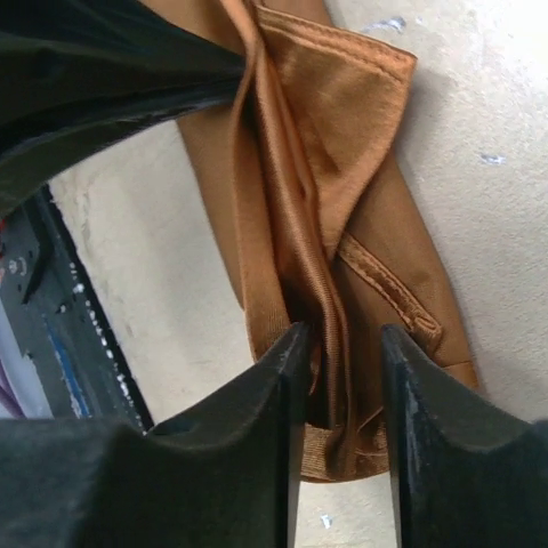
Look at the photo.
sideways offset the cloth at pixel (331, 262) vs gripper
[cm]
=> 0.4 centimeters to the left
